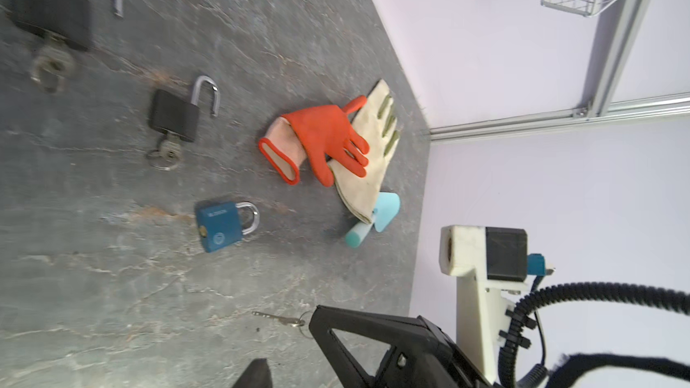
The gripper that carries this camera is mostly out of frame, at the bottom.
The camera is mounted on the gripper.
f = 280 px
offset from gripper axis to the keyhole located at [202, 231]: Left: 11.7 centimeters, then down: 3.3 centimeters.
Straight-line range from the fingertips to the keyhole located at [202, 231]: 19.5 centimeters.
